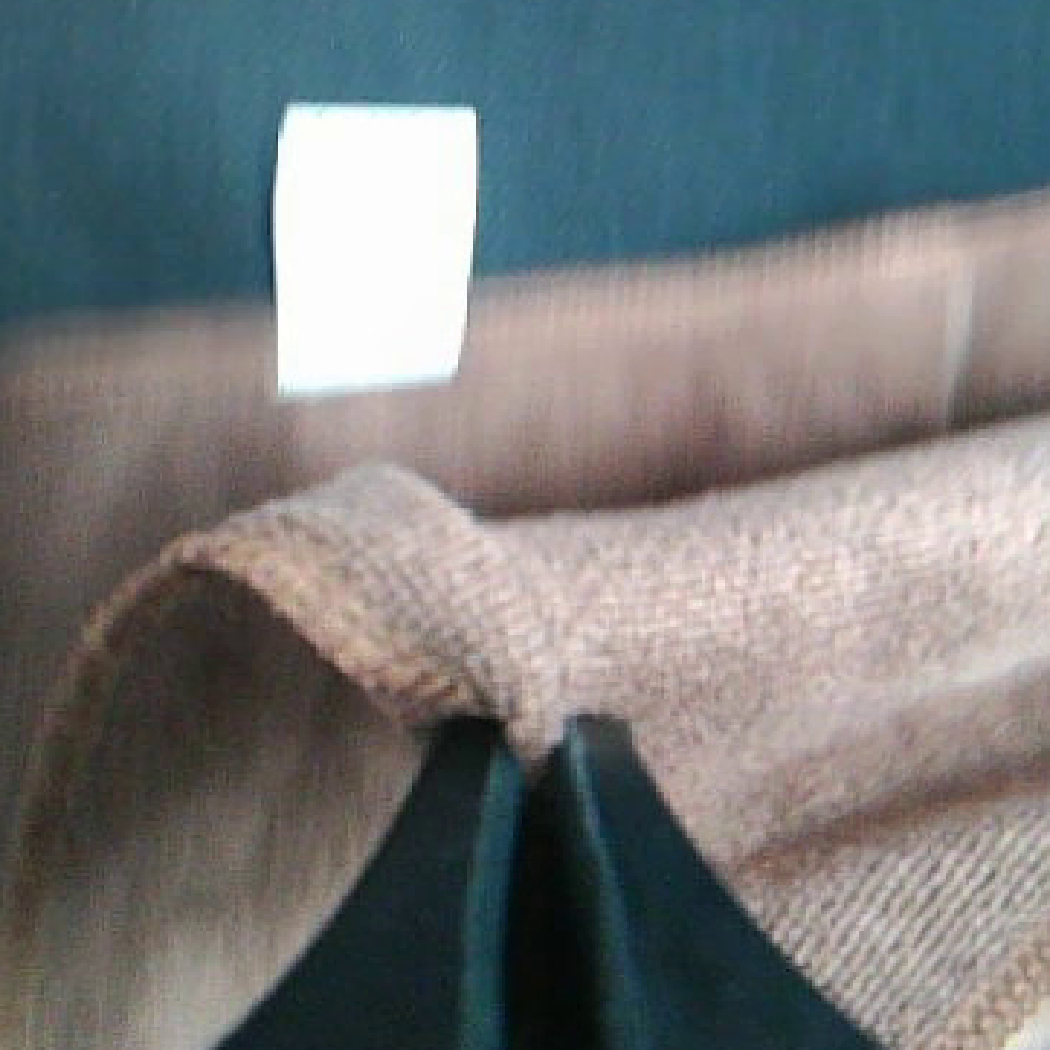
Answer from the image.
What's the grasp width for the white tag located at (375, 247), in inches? 1.2 inches, roughly.
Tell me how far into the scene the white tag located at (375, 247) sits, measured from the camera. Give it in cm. Depth: 20.9 centimeters.
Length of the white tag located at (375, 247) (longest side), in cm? Estimated 4.3 centimeters.
